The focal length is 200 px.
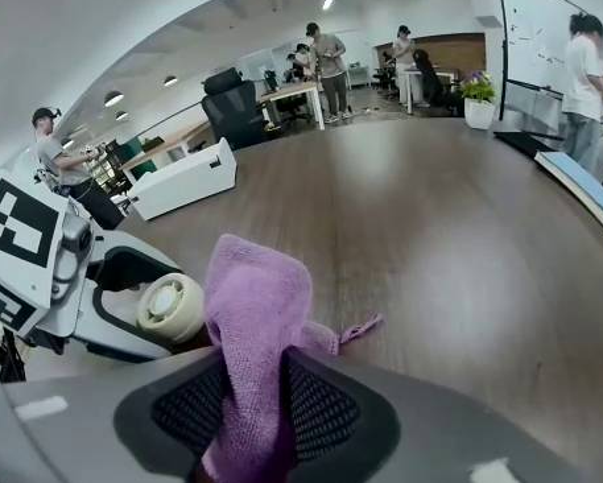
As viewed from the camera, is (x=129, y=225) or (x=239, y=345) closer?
(x=239, y=345)

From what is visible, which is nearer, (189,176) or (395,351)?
(395,351)

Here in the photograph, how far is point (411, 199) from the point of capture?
0.883 ft

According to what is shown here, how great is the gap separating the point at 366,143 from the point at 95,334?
54.3 centimetres

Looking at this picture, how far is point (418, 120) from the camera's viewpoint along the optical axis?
511mm

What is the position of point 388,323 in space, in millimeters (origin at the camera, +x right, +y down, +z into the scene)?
(76, 68, 160)

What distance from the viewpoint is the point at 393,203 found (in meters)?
0.269

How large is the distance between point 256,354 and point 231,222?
0.266m

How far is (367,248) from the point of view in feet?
0.730

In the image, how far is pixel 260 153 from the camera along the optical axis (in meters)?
0.527

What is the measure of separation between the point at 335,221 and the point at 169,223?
0.333 metres

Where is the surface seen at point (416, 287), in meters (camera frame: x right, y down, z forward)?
(0.109, 0.041, 0.179)

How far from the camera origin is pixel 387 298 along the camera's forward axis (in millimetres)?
177

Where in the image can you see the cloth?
(256, 316)

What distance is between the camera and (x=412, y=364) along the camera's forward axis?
5.23 inches

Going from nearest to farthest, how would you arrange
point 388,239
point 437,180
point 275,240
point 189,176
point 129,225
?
point 388,239
point 275,240
point 437,180
point 189,176
point 129,225

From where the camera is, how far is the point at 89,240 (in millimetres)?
108

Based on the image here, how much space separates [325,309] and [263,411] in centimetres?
11.2
